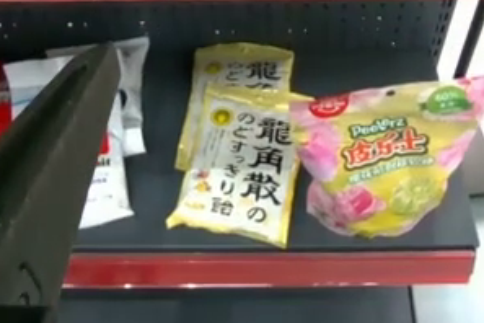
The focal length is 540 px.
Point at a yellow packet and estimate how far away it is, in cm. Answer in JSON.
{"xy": [240, 178], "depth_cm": 60.7}
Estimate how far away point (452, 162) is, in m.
0.524
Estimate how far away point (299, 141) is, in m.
0.488
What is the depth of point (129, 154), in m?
0.635
